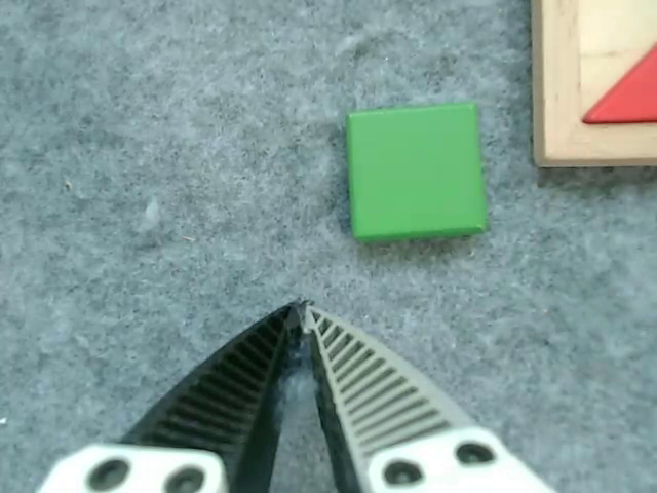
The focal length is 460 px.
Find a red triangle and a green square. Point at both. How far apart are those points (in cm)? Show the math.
Red triangle: pixel (630, 102), depth: about 11.7 cm
Green square: pixel (416, 180), depth: about 12.2 cm
Difference across the image: about 5.7 cm
Depth difference = 12.2 - 11.7 = 0.5 cm
Straight-line distance = sqrt(difference across the image^2 + depth difference^2) = sqrt(5.7^2 + 0.5^2) = 5.7 cm
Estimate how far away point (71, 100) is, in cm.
14.4
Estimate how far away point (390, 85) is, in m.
0.133
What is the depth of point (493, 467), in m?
0.071
